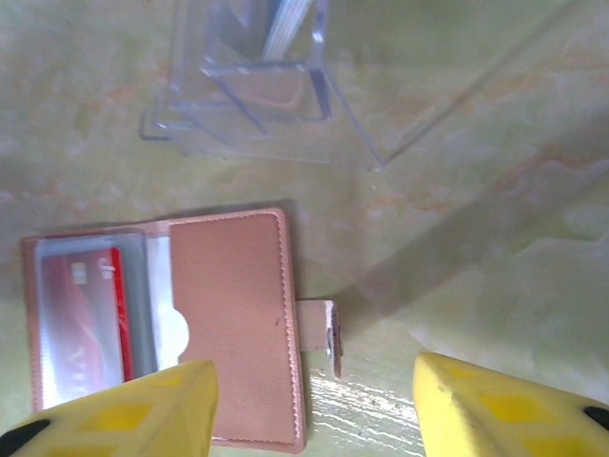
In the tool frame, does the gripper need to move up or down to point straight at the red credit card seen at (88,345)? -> Go down.
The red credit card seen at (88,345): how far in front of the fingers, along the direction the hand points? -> The red credit card seen at (88,345): 3.0 in.
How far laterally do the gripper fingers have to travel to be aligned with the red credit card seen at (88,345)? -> Roughly 4.5 in to the left.
